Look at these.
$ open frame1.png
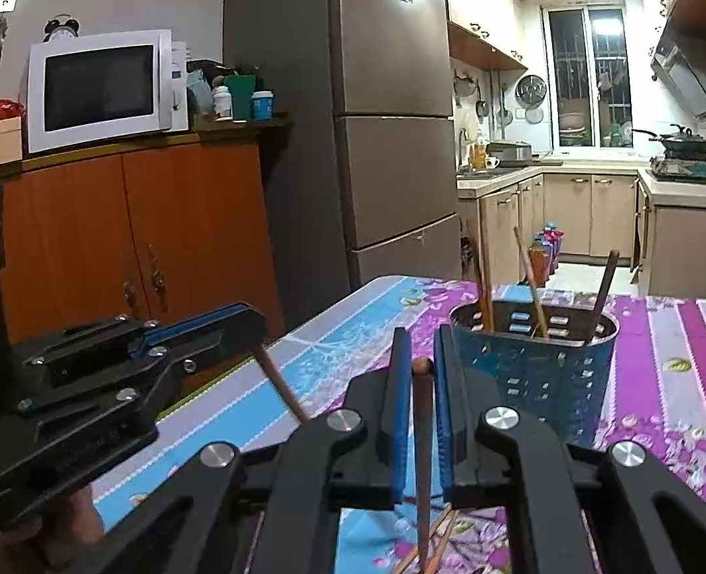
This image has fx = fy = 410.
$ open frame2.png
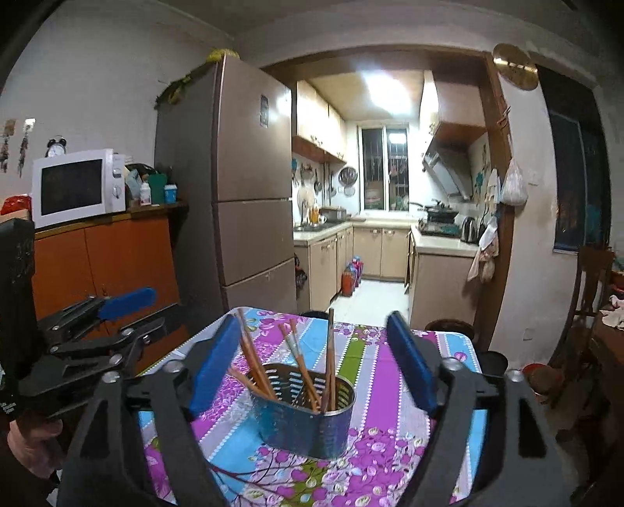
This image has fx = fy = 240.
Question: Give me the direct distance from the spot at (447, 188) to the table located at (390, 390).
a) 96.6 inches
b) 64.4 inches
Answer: a

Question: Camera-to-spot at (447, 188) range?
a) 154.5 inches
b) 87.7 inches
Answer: b

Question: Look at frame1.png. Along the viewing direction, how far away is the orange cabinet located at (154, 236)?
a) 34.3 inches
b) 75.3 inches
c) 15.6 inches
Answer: a

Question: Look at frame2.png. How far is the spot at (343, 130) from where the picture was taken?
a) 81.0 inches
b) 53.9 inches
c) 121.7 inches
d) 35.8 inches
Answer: c

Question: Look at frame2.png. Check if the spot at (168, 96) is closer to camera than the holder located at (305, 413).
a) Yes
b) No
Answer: b

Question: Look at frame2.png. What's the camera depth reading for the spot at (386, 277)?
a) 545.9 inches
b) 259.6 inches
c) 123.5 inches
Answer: c

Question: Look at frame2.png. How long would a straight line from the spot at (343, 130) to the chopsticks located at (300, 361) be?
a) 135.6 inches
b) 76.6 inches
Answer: a

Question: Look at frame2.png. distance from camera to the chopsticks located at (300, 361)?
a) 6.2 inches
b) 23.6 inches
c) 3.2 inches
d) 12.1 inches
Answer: d

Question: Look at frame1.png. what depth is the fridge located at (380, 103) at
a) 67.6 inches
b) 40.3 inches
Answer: b

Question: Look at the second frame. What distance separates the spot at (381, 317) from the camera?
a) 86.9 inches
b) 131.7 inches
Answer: a

